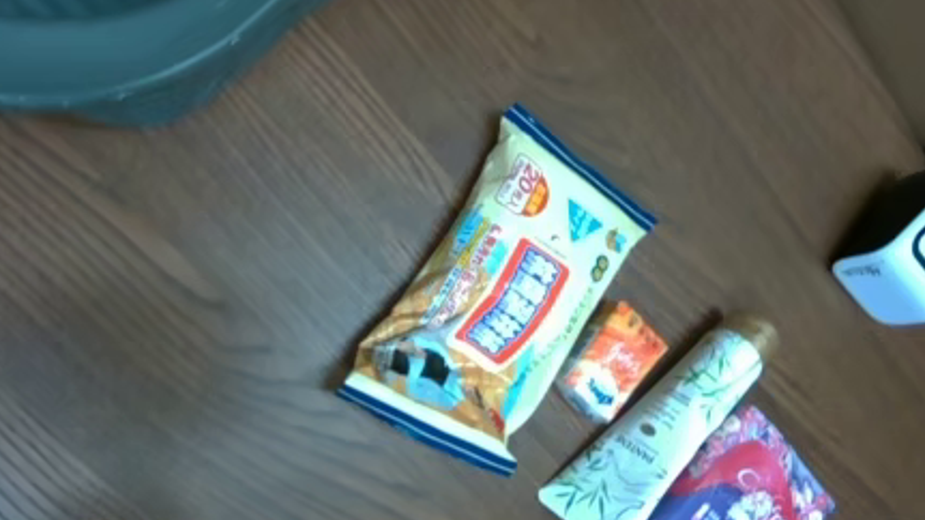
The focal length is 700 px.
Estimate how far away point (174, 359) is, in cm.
41.4
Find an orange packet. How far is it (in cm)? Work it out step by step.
Pixel: (614, 359)
Edge pixels: (574, 407), (642, 319)
Size in pixels = √((642 - 574)² + (407 - 319)²) = 111 px
Physical size ≈ 8.1 cm
Distance = focal length · physical size / size in pixels = 700 · 8.1 / 111 = 51.1 cm
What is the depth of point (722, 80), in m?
0.558
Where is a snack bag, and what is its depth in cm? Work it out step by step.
Pixel: (462, 355)
Edge pixels: (418, 439), (577, 159)
Size in pixels = √((577 - 418)² + (439 - 159)²) = 322 px
Physical size ≈ 21.6 cm
Distance = focal length · physical size / size in pixels = 700 · 21.6 / 322 = 47.0 cm
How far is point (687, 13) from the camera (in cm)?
54.4
